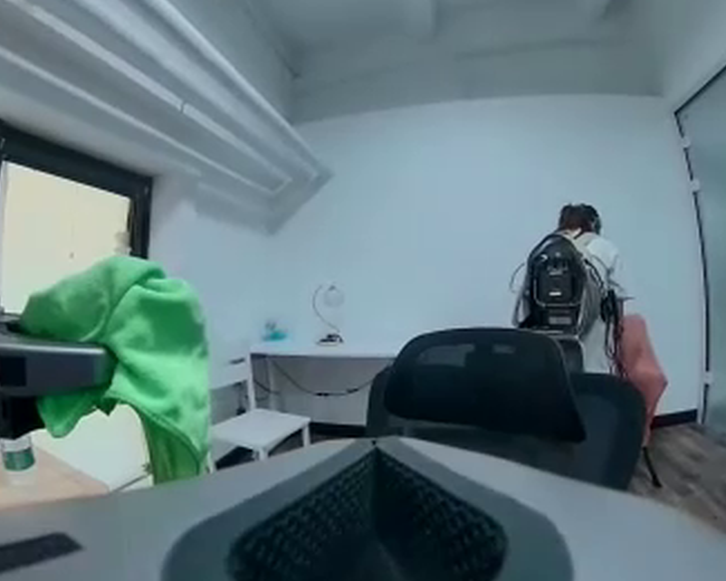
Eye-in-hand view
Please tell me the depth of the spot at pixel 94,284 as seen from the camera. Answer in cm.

19.2 centimeters

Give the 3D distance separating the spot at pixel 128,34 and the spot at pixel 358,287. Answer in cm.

199.8 centimeters

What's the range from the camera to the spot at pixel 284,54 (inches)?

101.8 inches

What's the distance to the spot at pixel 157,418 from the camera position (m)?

0.196 meters

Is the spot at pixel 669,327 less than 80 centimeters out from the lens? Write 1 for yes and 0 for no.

0

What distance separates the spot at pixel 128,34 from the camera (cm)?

92.7 centimeters

